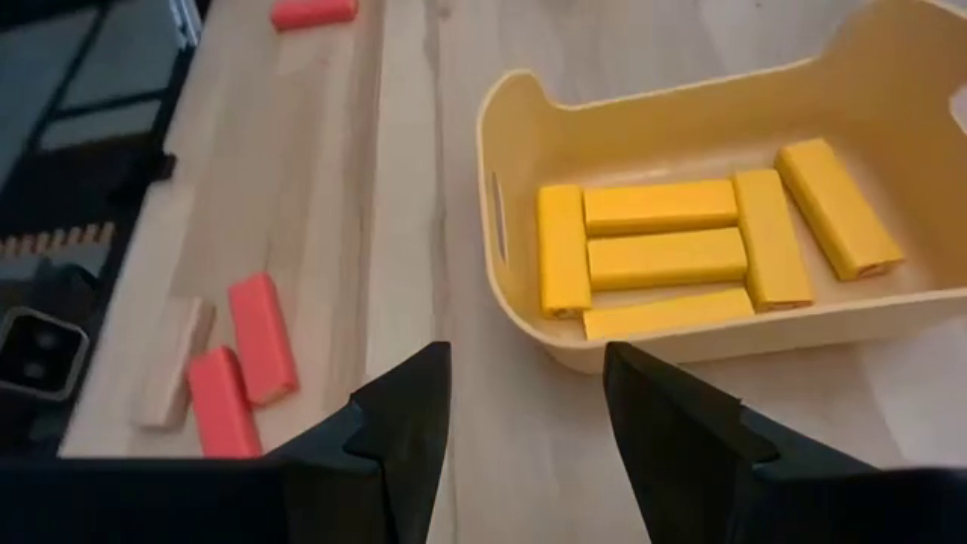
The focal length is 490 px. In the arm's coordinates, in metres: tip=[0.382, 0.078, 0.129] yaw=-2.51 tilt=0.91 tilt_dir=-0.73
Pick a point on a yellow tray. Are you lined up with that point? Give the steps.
Yellow tray: pixel (861, 97)
Where the gripper would land, going straight down: (582, 457)
Error right in the image ≈ 0.152 m
Error up in the image ≈ 0.153 m
Image right, in the arm's axes = (cos(yaw), sin(yaw)) = (cos(-2.51), sin(-2.51)) = (-0.807, -0.590)
Image up, in the arm's axes = (-sin(yaw), cos(yaw)) = (0.590, -0.807)
Move = error right × image right + error up × image up = 0.152 × (-0.807, -0.590) + 0.153 × (0.590, -0.807) = (-0.032, -0.213) m
New position = tip + move = (0.382, 0.078) + (-0.032, -0.213) = (0.350, -0.135) m
Distance to move = √((-0.032)² + (-0.213)²) = 0.215 m
Lined up (within 0.02 m)? 0.215 ≥ 0.02, so no
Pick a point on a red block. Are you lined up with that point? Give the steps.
Red block: pixel (222, 413)
Where the gripper would land, going straight down: (582, 457)
Error right in the image ≈ -0.180 m
Error up in the image ≈ 0.024 m
Image right, in the arm's axes = (cos(yaw), sin(yaw)) = (cos(-2.51), sin(-2.51)) = (-0.807, -0.590)
Image up, in the arm's axes = (-sin(yaw), cos(yaw)) = (0.590, -0.807)
Move = error right × image right + error up × image up = -0.180 × (-0.807, -0.590) + 0.024 × (0.590, -0.807) = (0.159, 0.087) m
New position = tip + move = (0.382, 0.078) + (0.159, 0.087) = (0.541, 0.165) m
Distance to move = √(0.159² + 0.087²) = 0.181 m
Lined up (within 0.02 m)? 0.181 ≥ 0.02, so no
